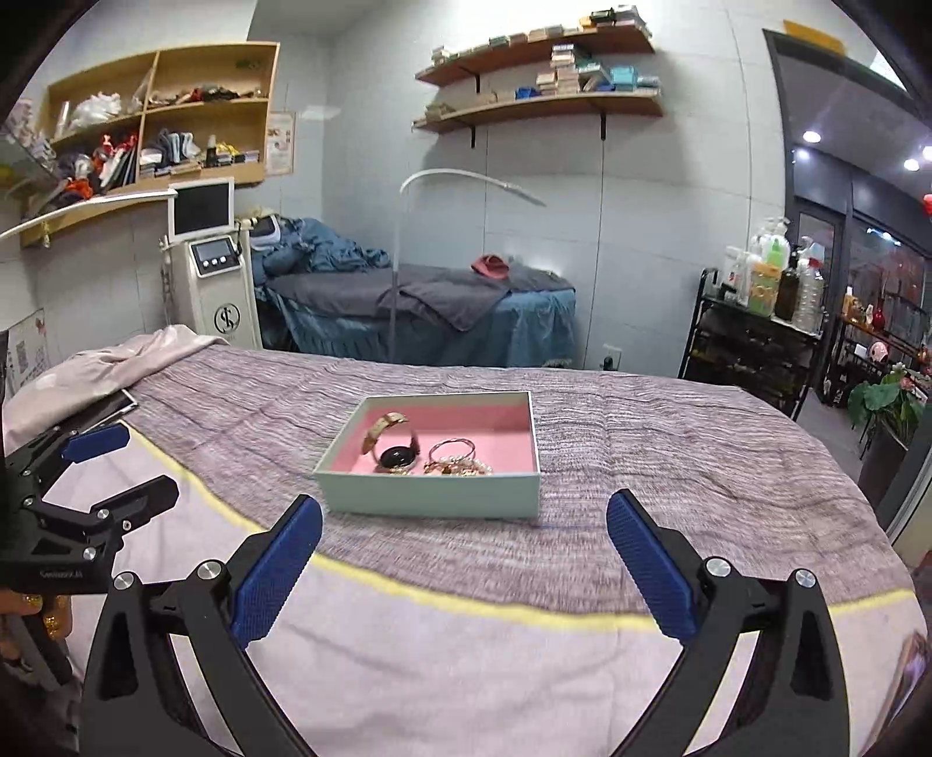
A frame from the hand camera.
the pink-lined box how wide The estimated width of the pink-lined box is 0.218m.
what is distance of the pink-lined box to the camera The camera sees the pink-lined box at a depth of 0.418m.
